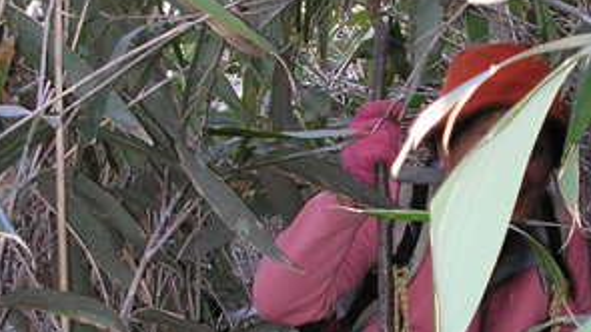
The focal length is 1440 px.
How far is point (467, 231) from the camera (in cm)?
167.9
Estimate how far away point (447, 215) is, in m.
1.687
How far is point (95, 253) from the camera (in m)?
2.748
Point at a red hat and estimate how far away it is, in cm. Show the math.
Position in the image: (499, 81)
Edges: (447, 75), (561, 97)
Size in the image = √((561 - 447)² + (97 - 75)²) = 116 px
Real size ≈ 23.7 cm
Depth = focal length × real size / size in the image = 1440 × 23.7 / 116 = 294.2 cm
